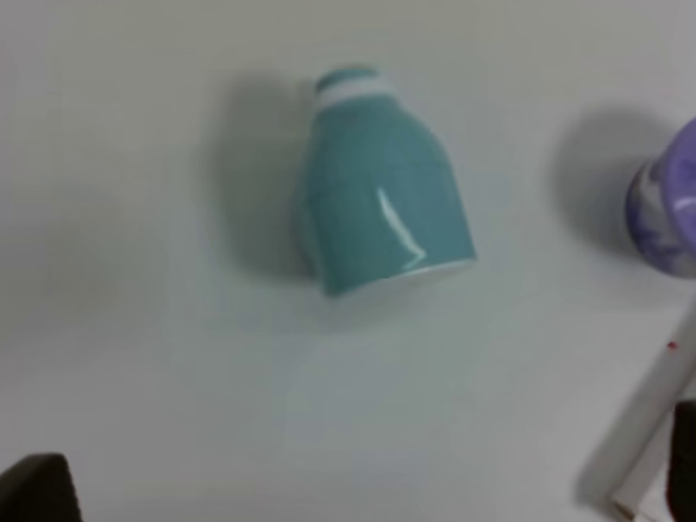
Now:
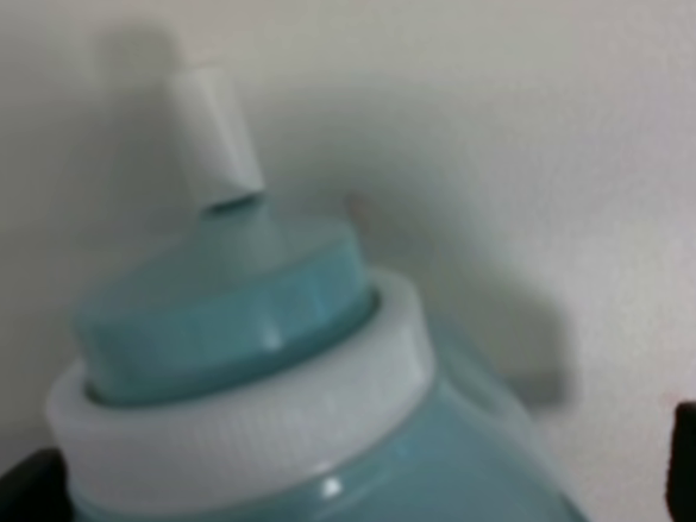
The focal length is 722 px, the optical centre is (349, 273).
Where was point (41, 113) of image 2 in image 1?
[282, 143]
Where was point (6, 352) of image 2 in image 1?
[263, 216]
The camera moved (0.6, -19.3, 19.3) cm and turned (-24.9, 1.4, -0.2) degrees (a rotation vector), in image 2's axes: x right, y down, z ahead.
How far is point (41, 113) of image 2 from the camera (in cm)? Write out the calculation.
In image 1: (282, 143)
Lens distortion: small
With the camera's turn undone = (282, 143) rotated by (24.9, -1.4, 0.2) degrees = (250, -236)
Parallax in y = -236 - 113 = -349 px
Pixels from centre = -236 - 273 = -509 px
Depth = (focal length * move down - pixels from centre * move ahead) / parallax = (722 * (-19.3) - (-509) * 19.3) / (-349) = (-13934.6 - (-9823.7)) / (-349) = -4110.9 / (-349) = 11.8 cm
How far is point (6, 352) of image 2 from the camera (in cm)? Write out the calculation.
In image 1: (263, 216)
Lens distortion: small
With the camera's turn undone = (263, 216) rotated by (24.9, -1.4, 0.2) degrees = (232, -135)
Parallax in y = -135 - 352 = -487 px
Pixels from centre = -135 - 273 = -408 px
Depth = (focal length * move down - pixels from centre * move ahead) / parallax = (722 * (-19.3) - (-408) * 19.3) / (-487) = (-13934.6 - (-7874.4)) / (-487) = -6060.2 / (-487) = 12.4 cm
